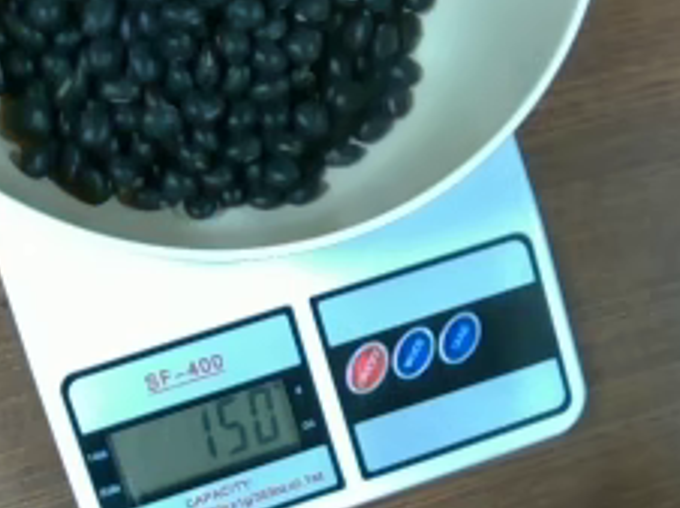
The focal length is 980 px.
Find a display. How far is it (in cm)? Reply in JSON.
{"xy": [209, 440], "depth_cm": 27.8}
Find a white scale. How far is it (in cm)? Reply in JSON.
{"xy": [275, 386], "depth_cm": 28.0}
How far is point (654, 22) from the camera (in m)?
0.317
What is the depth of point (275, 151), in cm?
24.9
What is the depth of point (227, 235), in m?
0.241
